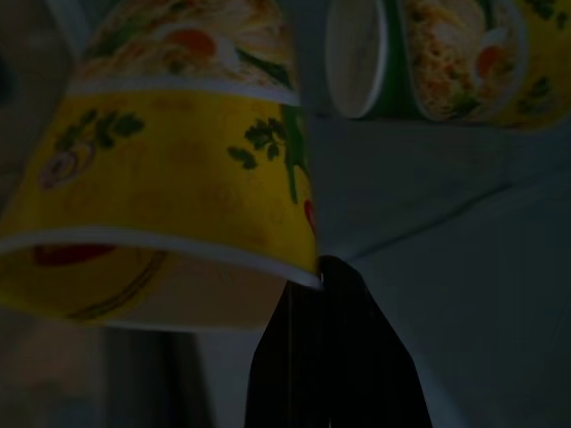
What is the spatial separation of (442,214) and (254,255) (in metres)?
0.243

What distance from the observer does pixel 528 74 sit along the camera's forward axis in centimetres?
14.2

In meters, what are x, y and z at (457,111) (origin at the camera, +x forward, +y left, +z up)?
(0.152, -0.064, 0.038)

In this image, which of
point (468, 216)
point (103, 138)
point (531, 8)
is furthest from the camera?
point (468, 216)

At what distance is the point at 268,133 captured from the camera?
0.085 m

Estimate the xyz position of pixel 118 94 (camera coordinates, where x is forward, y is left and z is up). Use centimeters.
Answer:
(8.0, 3.3, 2.3)

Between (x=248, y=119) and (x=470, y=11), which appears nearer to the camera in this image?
(x=248, y=119)

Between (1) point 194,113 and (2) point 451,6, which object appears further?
(2) point 451,6

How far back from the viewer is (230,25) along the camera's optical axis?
99mm

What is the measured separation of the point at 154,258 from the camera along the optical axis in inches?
5.20

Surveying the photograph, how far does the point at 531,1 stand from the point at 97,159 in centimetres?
14.0

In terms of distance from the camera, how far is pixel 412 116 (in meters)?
0.157

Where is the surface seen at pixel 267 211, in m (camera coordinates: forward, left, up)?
(0.077, 0.003, 0.000)

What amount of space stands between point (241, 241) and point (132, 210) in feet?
0.061

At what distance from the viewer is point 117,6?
108 mm

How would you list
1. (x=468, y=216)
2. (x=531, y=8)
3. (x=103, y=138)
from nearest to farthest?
(x=103, y=138)
(x=531, y=8)
(x=468, y=216)

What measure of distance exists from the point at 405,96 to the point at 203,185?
10.1 cm

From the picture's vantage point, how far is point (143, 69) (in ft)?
0.273

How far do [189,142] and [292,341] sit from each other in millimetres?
40

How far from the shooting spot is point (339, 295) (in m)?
0.078

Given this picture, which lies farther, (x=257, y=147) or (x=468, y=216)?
(x=468, y=216)

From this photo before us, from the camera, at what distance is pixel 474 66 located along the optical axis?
13.9cm

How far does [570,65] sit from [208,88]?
13.0 cm
